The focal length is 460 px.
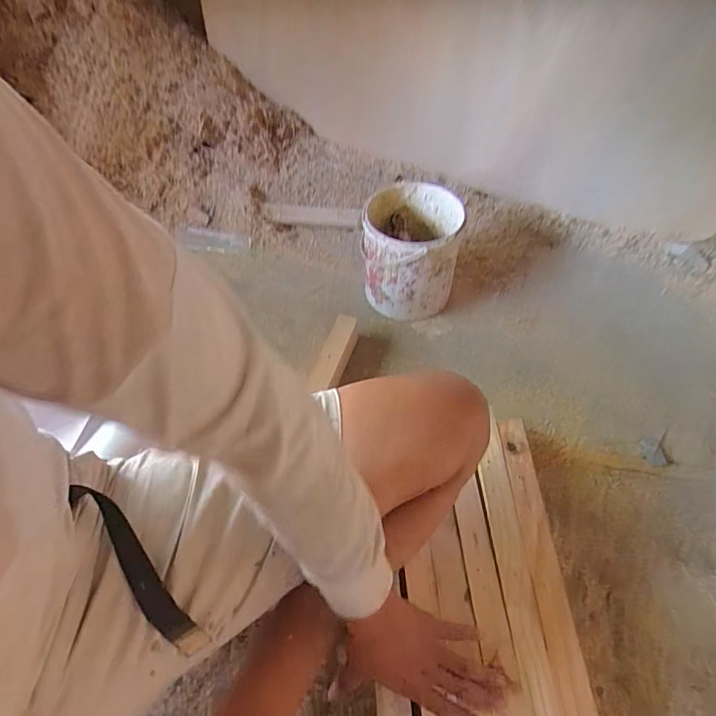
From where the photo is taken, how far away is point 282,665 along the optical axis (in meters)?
0.474

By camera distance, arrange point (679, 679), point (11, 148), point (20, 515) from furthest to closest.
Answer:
point (679, 679), point (20, 515), point (11, 148)

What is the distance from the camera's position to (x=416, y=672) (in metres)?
0.463

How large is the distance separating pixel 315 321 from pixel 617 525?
0.606m

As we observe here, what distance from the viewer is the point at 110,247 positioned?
0.187 m

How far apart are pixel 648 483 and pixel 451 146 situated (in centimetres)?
106.2

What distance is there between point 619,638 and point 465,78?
1.125m

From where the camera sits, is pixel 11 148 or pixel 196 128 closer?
pixel 11 148

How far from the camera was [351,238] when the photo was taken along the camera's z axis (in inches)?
41.52

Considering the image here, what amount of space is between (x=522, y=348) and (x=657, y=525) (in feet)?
1.133

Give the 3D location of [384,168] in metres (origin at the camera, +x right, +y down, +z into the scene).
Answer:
(0.066, -0.475, 1.154)

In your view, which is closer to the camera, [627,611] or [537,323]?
[627,611]

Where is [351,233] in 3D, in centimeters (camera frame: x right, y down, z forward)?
(-1.5, -28.6, 105.4)

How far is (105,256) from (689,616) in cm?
77.6

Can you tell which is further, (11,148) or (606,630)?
(606,630)

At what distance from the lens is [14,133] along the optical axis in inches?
6.06

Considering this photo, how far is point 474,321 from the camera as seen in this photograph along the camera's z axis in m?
0.910

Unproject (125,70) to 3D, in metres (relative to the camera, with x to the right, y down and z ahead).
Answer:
(-0.545, -0.674, 1.077)

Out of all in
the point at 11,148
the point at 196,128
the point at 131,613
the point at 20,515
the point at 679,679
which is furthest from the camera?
the point at 196,128

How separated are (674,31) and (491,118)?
45.7 centimetres

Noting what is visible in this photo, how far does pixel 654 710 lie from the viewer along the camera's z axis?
0.541 m

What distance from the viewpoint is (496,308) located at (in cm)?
92.7

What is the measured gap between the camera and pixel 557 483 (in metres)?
0.710
